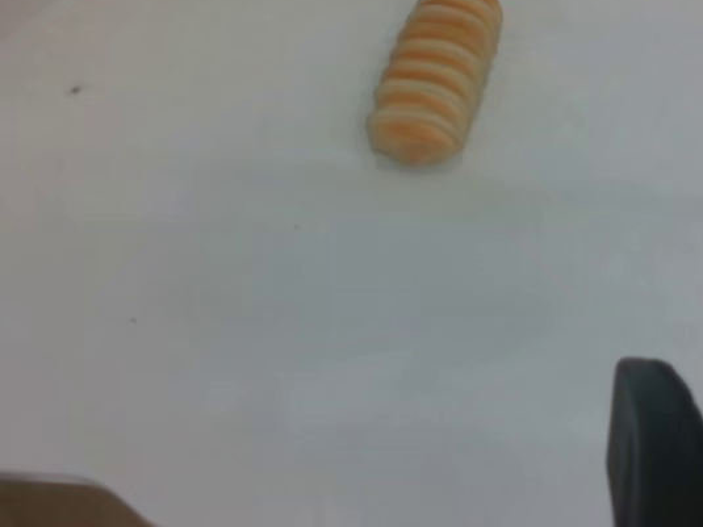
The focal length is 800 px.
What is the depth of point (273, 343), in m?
0.439
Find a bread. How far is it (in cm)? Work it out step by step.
Location: (427, 96)
Edge pixels: (392, 56), (482, 88)
Apparent size = sqrt((482 - 392)^2 + (88 - 56)^2) = 96 px
Actual size: about 6.1 cm
Distance from the camera = focal length * actual size / apparent size = 800 * 6.1 / 96 = 50.8 cm
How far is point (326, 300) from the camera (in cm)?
45.3
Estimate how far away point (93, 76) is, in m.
0.520
